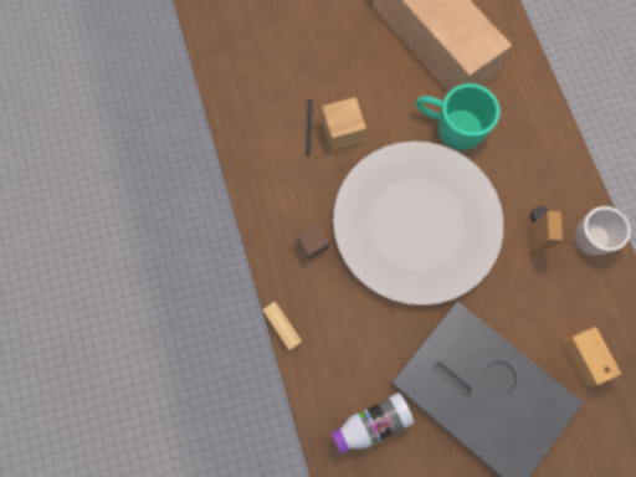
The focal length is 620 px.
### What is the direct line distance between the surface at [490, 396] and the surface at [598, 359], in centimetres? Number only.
16

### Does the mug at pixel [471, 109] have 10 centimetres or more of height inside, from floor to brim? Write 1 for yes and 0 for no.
0

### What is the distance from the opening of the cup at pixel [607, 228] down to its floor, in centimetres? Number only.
5

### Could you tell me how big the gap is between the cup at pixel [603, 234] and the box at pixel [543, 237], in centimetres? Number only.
4

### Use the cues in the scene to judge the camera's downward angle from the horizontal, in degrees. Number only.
75

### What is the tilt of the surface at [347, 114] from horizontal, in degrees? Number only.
0

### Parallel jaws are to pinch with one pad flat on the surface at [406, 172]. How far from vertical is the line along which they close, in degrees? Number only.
17

